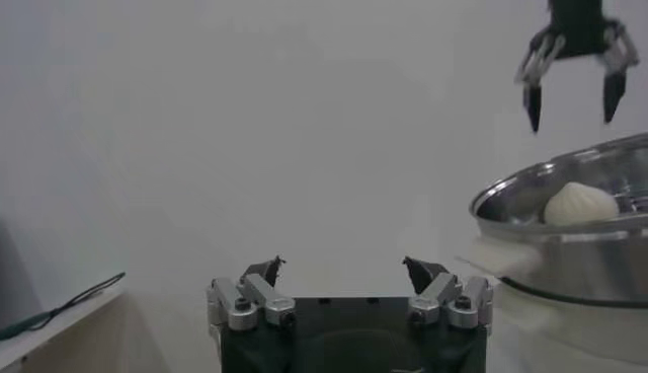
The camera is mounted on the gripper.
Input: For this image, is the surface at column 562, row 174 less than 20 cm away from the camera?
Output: no
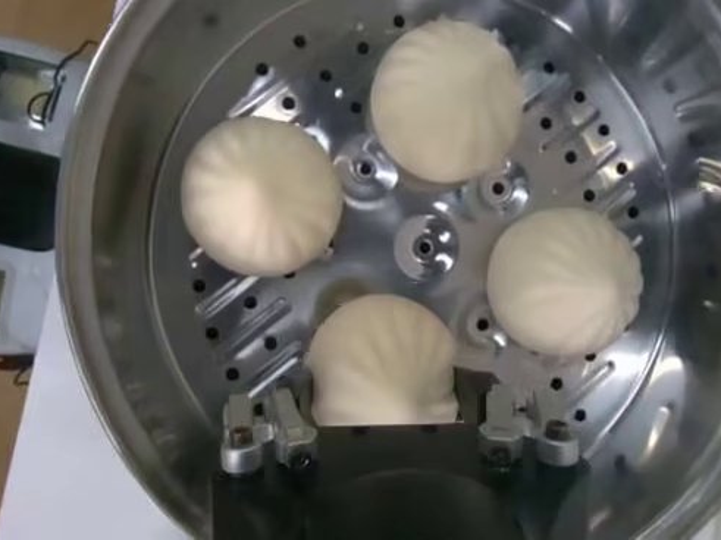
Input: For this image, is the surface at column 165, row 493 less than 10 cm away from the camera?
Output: no
